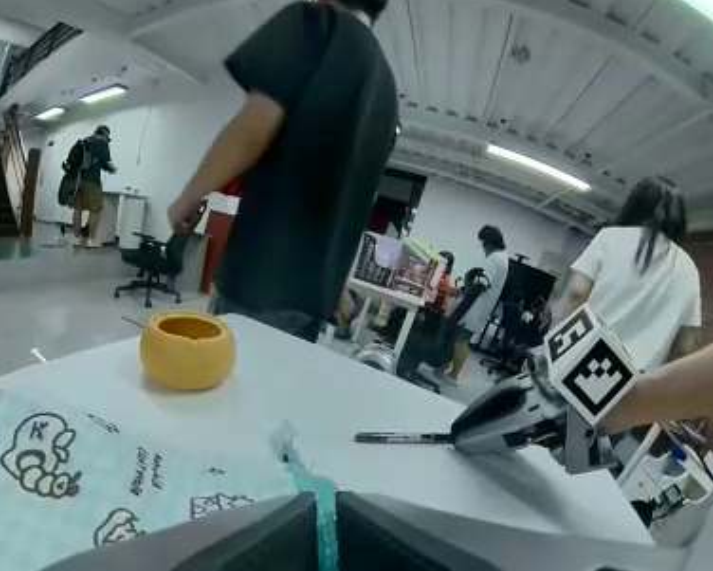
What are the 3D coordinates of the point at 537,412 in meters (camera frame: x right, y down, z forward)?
(0.182, 0.114, 0.242)

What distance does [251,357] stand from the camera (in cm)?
34.6

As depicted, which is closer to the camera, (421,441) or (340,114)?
(421,441)

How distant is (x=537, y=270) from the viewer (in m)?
4.471

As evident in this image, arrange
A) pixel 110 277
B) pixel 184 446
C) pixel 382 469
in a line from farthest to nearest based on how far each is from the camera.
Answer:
pixel 110 277
pixel 382 469
pixel 184 446

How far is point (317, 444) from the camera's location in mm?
223

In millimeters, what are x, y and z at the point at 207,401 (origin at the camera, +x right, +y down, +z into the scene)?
(-139, 104, 228)

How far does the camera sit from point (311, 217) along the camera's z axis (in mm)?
646

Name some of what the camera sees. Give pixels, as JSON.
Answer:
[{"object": "teal pen", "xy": [323, 539]}, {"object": "pouch", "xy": [74, 482]}]

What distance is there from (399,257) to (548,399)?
1.794 metres

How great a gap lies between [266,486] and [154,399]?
136mm

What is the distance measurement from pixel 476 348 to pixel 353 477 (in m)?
5.346

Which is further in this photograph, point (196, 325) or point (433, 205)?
point (433, 205)

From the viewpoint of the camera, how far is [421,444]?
0.896ft

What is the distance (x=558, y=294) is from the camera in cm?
436.3

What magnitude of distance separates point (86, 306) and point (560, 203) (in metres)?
6.241

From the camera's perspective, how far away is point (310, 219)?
0.646 m

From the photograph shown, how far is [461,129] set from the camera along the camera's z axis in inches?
130.60
